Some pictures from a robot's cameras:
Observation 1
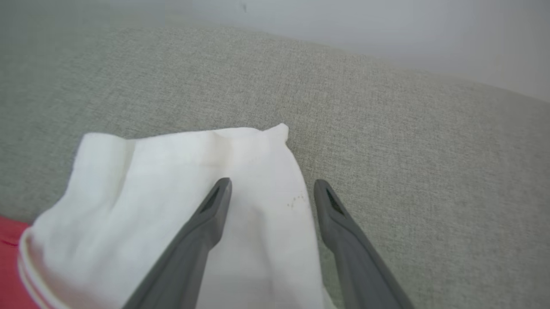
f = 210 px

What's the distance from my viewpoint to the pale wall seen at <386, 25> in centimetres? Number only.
30.7
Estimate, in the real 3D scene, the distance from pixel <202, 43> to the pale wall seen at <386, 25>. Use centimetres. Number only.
27.2
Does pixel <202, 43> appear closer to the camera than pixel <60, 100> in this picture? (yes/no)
No.
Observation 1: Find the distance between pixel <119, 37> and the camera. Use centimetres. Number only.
19.6
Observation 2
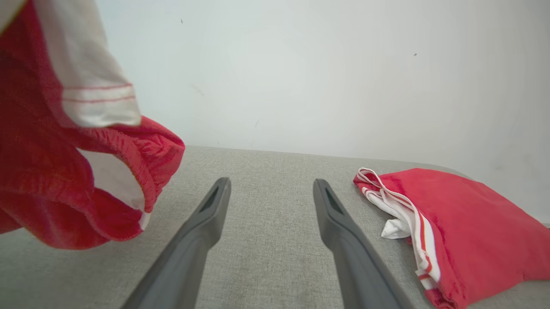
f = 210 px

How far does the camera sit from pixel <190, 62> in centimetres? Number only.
53.6
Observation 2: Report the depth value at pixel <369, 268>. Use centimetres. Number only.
6.2
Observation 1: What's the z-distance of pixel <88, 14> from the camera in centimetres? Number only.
21.3
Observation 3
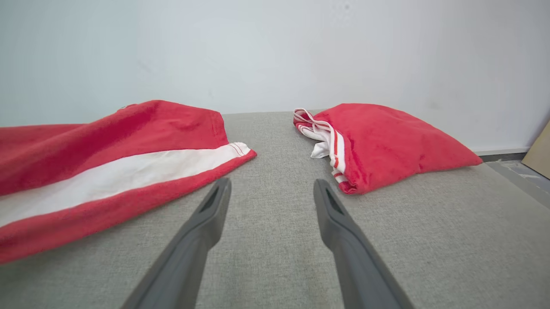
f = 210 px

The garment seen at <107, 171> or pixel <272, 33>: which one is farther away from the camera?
pixel <272, 33>
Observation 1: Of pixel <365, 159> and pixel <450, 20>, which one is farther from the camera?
pixel <450, 20>
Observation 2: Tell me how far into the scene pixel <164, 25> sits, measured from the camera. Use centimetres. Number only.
50.3
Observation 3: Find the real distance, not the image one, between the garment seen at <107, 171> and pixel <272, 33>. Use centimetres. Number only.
49.4
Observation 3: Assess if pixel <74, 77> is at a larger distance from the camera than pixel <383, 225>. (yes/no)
Yes.
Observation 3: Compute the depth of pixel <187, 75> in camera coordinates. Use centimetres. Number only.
57.5
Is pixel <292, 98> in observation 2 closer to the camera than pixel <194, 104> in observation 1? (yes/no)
No.
